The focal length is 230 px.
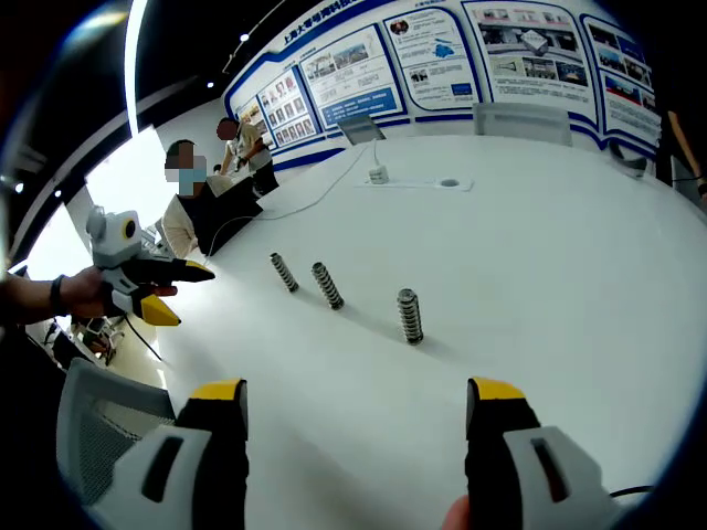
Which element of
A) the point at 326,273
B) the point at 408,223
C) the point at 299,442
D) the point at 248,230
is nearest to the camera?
the point at 299,442

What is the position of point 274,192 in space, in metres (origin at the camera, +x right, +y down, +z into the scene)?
(-0.314, -0.305, 0.795)

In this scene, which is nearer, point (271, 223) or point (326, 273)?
point (326, 273)

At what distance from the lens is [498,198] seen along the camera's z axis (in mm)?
328

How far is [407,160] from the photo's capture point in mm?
618

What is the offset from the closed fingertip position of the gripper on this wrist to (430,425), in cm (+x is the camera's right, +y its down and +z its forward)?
(4.7, 4.6, 0.8)

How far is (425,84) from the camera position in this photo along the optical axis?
4.860ft

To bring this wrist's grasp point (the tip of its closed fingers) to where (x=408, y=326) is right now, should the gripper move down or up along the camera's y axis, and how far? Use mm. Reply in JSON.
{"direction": "up", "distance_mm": 20}

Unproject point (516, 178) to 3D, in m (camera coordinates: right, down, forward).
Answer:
(0.327, -0.197, 0.368)

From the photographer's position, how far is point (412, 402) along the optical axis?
151mm

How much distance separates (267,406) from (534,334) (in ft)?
0.808

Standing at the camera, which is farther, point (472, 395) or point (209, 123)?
point (209, 123)

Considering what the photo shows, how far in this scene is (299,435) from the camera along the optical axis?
150 mm

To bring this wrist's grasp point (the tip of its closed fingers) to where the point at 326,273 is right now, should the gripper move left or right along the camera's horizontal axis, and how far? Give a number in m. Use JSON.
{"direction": "left", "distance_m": 0.035}

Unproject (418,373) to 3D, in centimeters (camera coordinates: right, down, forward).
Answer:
(4.7, 7.9, 16.8)

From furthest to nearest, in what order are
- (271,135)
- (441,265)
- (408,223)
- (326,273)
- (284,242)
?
(271,135) → (284,242) → (408,223) → (441,265) → (326,273)

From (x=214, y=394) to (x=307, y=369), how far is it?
0.123 meters

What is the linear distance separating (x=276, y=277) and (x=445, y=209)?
0.285 meters

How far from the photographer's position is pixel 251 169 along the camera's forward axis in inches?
80.75

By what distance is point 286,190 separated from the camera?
2.455 ft

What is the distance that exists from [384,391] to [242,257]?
396 millimetres

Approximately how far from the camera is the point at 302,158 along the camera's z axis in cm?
307.9

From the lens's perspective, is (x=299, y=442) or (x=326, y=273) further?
(x=326, y=273)

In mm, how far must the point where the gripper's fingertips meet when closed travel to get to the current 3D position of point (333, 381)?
71

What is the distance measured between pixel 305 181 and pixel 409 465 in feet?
2.674

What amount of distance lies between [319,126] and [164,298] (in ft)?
9.257

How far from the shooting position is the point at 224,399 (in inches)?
3.24
